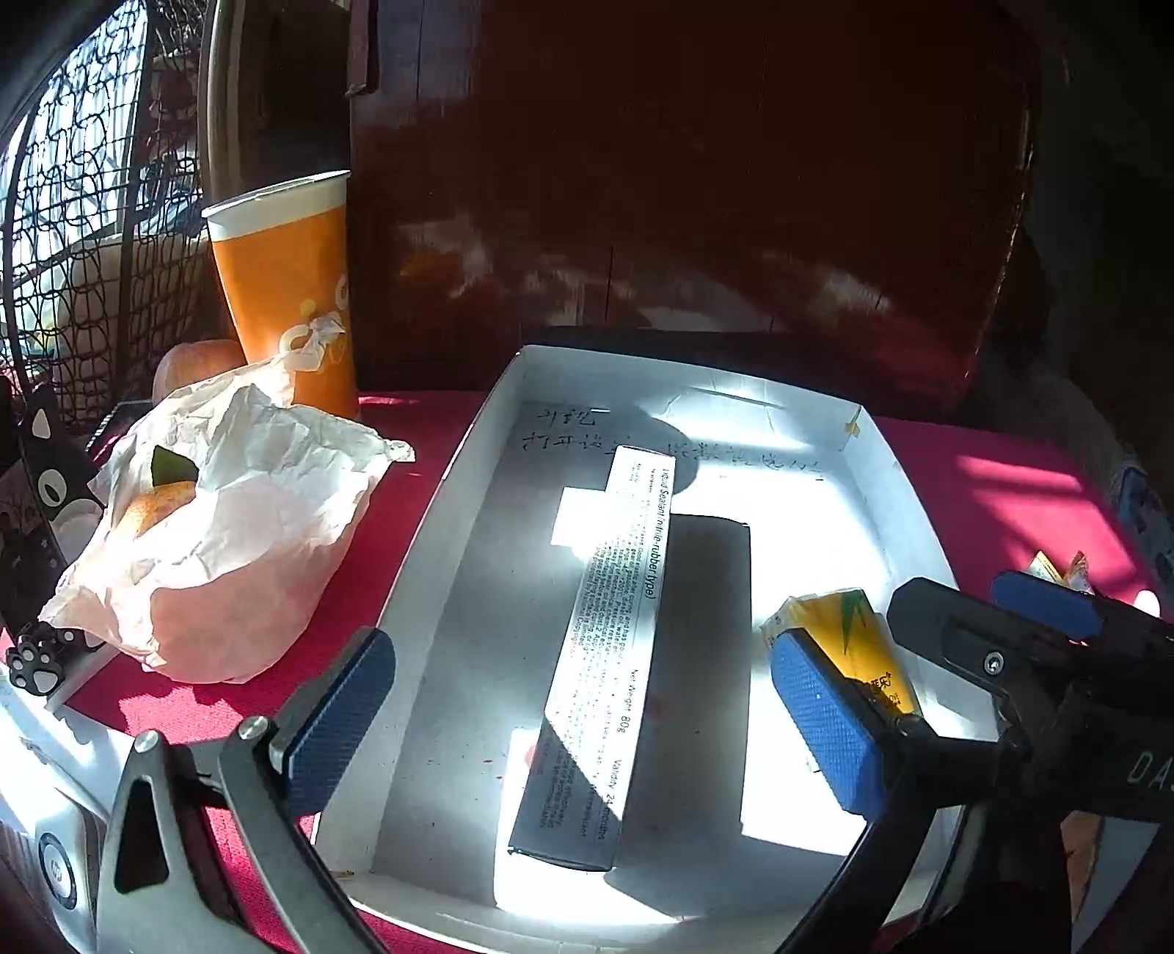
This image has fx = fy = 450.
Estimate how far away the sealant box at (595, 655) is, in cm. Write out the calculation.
Real size: about 2.8 cm
Endpoints: (562, 646), (649, 670)
Size in the image = sqrt((649 - 562)^2 + (670 - 646)^2) = 90 px
Distance = focal length * real size / size in the image = 450 * 2.8 / 90 = 14.0 cm
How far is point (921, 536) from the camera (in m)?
0.198
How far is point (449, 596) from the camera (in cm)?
19.4
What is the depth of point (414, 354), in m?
0.293
